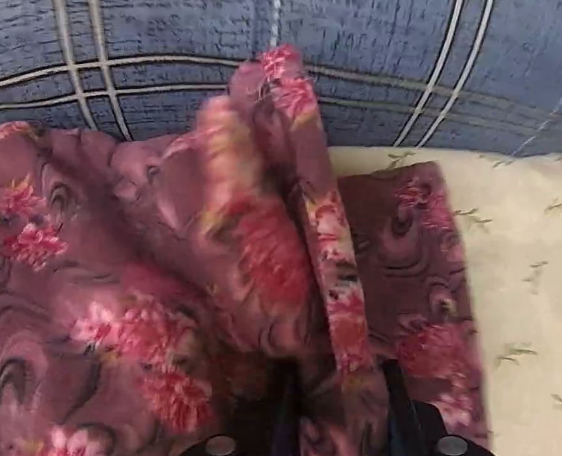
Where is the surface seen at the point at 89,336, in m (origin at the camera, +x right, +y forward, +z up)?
(-0.059, 0.104, -0.030)

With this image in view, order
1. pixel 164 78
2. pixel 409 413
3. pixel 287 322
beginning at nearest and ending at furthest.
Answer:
pixel 409 413
pixel 287 322
pixel 164 78

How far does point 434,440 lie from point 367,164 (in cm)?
13.9

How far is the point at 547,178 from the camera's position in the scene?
7.68 inches

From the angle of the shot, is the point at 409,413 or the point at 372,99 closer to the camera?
the point at 409,413

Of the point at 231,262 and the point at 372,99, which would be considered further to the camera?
the point at 372,99

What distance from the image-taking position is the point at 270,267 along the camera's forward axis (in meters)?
0.11

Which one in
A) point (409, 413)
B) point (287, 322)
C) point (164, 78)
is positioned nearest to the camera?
point (409, 413)

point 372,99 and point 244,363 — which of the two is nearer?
point 244,363

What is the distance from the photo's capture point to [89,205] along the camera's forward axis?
12.3 cm

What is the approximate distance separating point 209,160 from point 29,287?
0.242ft

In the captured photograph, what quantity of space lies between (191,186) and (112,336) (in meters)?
0.05

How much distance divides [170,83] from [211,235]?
0.08 m

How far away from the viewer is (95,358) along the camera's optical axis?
0.10 m

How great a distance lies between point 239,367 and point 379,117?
13.0 centimetres

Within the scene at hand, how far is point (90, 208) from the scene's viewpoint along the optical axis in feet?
0.40

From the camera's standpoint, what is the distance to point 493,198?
0.589 feet

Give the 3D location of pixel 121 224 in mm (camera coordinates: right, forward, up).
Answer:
(-54, 124, 3)

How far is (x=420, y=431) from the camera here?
0.07 meters

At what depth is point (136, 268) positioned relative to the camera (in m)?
0.12

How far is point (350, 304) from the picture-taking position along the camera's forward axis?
0.09 metres

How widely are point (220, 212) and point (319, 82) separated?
3.32 inches

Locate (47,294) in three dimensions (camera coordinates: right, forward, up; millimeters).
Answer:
(-77, 110, -18)
